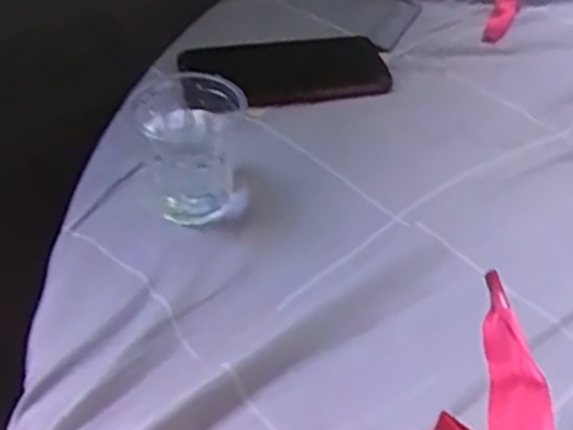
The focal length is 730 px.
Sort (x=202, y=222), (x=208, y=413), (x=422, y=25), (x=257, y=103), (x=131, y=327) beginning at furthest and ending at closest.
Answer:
(x=422, y=25) > (x=257, y=103) > (x=202, y=222) > (x=131, y=327) > (x=208, y=413)

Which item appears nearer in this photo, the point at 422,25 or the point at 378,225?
the point at 378,225

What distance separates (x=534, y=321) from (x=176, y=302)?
8.00 inches

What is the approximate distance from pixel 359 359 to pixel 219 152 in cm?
17.6

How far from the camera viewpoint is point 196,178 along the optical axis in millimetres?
490

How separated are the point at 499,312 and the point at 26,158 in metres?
0.382

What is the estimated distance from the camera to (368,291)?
42.3cm

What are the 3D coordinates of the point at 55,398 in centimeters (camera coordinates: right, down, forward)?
(-11.6, 9.2, 36.1)

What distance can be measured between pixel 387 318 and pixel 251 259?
0.290ft

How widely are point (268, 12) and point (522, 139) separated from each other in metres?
0.260

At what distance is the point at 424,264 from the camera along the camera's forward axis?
0.442 metres

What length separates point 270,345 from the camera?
387mm

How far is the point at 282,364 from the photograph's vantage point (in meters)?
0.383

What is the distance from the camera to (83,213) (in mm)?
473

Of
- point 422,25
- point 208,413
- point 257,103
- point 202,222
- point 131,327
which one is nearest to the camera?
point 208,413

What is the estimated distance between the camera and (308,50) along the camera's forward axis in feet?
1.947

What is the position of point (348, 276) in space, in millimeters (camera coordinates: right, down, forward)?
(37, 37, 432)

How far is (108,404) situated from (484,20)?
1.627ft

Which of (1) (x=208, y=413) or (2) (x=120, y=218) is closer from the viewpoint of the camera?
(1) (x=208, y=413)

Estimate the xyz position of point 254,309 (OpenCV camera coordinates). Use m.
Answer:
(-0.018, 0.054, 0.415)

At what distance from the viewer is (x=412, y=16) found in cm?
68.4

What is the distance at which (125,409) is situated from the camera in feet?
1.187

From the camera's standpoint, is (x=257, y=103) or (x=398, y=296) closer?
(x=398, y=296)
